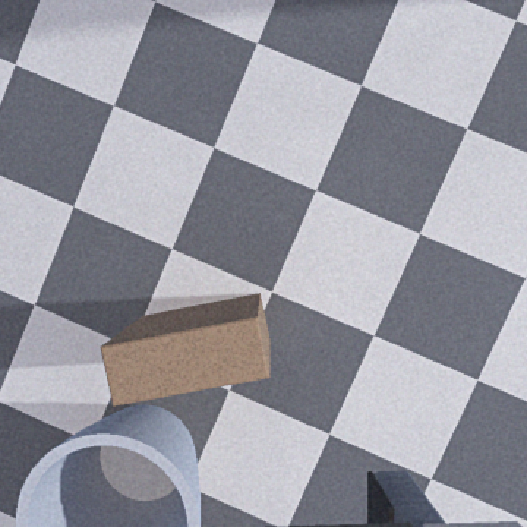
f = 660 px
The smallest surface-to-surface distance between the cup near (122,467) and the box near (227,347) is 1.3 cm.
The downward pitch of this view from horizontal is 86°.
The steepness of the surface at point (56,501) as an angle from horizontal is 83°.
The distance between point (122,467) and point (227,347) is 13.5 cm.
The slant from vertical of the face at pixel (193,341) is 90°.
